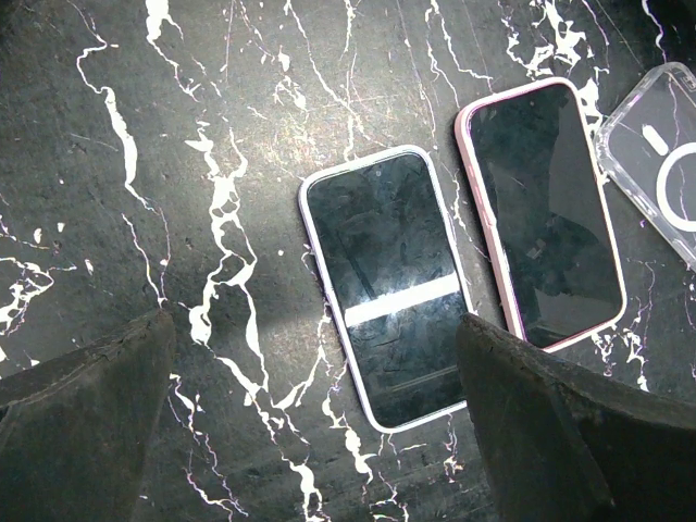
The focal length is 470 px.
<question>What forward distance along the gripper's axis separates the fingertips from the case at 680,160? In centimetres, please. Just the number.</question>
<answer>15.8</answer>
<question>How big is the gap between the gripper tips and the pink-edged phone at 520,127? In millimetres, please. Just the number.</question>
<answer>186</answer>
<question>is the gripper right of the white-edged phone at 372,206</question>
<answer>nope</answer>
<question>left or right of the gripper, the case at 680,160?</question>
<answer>right</answer>
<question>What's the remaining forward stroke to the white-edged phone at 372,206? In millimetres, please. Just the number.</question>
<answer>104</answer>
